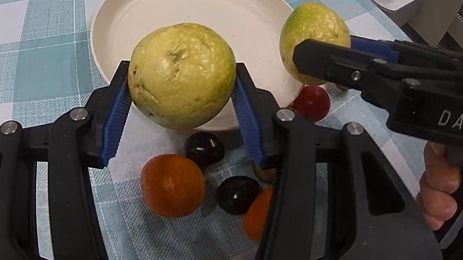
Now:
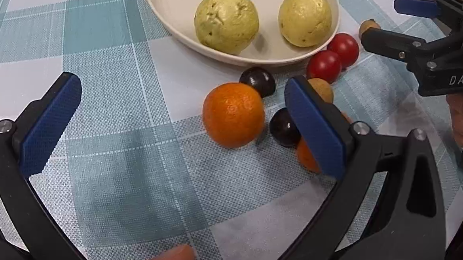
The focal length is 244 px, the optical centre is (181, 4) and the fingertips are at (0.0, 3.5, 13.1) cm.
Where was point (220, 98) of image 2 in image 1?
[155, 171]
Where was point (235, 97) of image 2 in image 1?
[171, 170]
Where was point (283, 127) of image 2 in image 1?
[229, 197]
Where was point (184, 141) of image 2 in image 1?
[125, 203]
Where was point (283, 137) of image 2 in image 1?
[229, 206]
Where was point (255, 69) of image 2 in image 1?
[201, 135]
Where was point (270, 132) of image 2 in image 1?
[216, 200]
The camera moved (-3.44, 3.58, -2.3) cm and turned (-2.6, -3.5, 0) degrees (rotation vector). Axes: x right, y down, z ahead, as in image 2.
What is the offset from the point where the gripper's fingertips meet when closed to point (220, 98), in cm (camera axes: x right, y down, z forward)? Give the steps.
In image 1: (155, 171)
Lens distortion: too large to triangulate
Estimated depth: about 14.9 cm
Right of the camera: about 2.5 cm
Down from the camera: about 6.2 cm
From the fingertips = (right, down, depth) - fingertips = (2.5, 6.2, 14.9) - (0.0, 3.5, 13.1) = (2.5, 2.7, 1.8) cm
Between the fingers? no
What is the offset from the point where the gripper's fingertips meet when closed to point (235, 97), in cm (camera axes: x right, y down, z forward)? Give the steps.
In image 1: (171, 170)
Lens distortion: too large to triangulate
Estimated depth: about 14.6 cm
Right of the camera: about 3.5 cm
Down from the camera: about 6.0 cm
From the fingertips = (right, down, depth) - fingertips = (3.5, 6.0, 14.6) - (0.0, 3.5, 13.1) = (3.5, 2.5, 1.5) cm
Between the fingers? no
